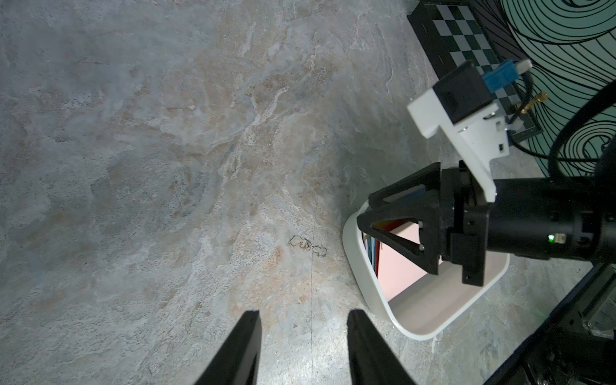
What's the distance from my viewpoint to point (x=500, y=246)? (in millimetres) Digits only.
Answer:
179
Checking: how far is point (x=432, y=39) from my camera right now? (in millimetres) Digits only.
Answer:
475
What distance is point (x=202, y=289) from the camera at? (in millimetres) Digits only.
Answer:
245
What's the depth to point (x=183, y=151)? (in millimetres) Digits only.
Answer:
277
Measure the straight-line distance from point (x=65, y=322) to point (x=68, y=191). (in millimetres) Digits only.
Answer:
123
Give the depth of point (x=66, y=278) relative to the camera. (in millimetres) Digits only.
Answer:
214
